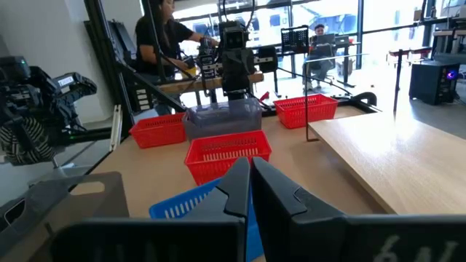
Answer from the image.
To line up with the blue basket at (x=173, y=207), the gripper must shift left.
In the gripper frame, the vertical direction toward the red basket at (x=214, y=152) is down.
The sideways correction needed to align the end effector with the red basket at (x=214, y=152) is 5.0 cm left.
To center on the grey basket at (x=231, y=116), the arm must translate left.
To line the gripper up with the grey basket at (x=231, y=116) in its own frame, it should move 1.4 cm left and 10.4 cm down.
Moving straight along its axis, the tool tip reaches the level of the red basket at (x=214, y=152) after 35.8 cm.
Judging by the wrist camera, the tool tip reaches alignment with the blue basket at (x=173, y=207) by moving down.
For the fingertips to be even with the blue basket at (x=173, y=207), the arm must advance 15.2 cm.
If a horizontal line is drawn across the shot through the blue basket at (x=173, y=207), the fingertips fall above it.
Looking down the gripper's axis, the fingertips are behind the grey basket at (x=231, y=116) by 42.9 cm.
